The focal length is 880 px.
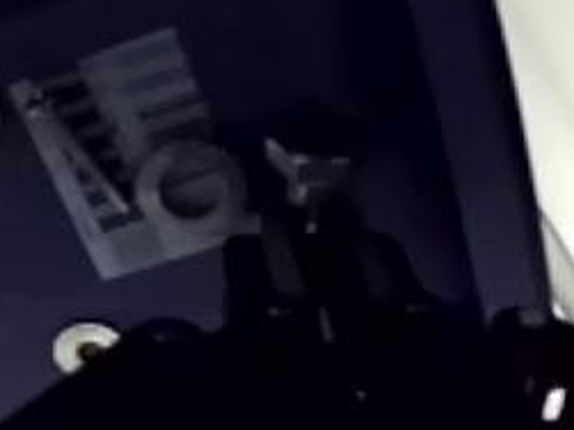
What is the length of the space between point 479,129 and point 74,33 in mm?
79

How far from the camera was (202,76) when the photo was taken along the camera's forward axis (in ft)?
0.564

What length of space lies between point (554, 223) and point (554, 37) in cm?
4.7

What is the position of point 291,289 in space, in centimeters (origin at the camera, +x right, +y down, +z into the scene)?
(0.1, 1.2, 14.7)

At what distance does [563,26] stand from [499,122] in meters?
0.038

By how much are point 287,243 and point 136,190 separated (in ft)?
0.125

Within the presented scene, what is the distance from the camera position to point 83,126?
0.175 m

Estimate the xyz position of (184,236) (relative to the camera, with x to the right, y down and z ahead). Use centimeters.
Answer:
(-2.2, 0.5, 19.0)

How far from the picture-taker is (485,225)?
0.172 metres

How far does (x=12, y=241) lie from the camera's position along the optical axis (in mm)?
187

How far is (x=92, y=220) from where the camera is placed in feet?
0.610

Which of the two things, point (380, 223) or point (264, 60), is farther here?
point (380, 223)

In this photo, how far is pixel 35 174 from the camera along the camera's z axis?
0.588ft

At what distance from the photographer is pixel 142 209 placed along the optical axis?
0.184m

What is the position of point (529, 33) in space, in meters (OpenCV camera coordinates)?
(0.053, -0.038, 0.182)

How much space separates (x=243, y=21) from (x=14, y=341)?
0.094 m

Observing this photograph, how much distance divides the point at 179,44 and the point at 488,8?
0.197 ft

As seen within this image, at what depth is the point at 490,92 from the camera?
0.514ft

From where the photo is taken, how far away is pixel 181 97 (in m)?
0.174
